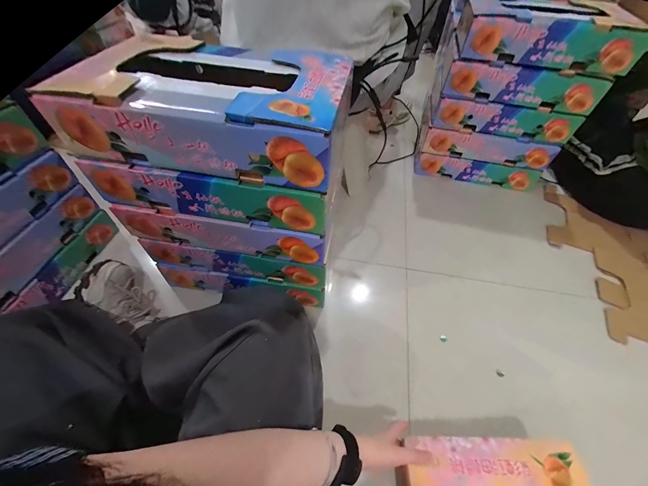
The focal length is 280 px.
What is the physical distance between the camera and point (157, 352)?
446 millimetres

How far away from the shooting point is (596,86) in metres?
0.73

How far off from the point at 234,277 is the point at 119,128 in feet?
1.17

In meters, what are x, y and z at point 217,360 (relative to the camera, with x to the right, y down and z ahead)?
(-0.149, 0.164, 0.396)

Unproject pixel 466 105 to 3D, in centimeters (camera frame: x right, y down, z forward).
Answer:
(41.9, -40.6, 83.6)

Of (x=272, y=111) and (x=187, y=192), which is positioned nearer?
(x=272, y=111)

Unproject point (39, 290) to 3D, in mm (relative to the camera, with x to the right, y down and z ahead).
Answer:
(-639, 107, 638)

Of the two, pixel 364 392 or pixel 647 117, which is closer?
pixel 364 392

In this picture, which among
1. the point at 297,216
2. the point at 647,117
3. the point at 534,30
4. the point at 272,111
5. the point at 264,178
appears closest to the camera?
the point at 272,111

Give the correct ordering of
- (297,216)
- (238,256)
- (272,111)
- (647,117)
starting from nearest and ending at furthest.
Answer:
1. (272,111)
2. (297,216)
3. (238,256)
4. (647,117)

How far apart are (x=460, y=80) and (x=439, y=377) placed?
2.555ft

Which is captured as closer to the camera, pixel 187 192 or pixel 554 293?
pixel 187 192

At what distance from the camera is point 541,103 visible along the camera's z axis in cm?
79.2

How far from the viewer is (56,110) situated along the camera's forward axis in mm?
409

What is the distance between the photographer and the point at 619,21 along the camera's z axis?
0.66m

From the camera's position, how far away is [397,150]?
113.7 centimetres

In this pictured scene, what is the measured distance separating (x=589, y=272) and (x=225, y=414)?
96.8cm

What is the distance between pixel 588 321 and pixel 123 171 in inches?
41.06

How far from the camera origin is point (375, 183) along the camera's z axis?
1025 mm

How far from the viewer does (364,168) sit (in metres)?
0.94

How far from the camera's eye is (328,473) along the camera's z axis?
334 millimetres

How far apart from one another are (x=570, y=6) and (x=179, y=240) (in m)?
1.14

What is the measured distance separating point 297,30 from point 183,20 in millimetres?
1436
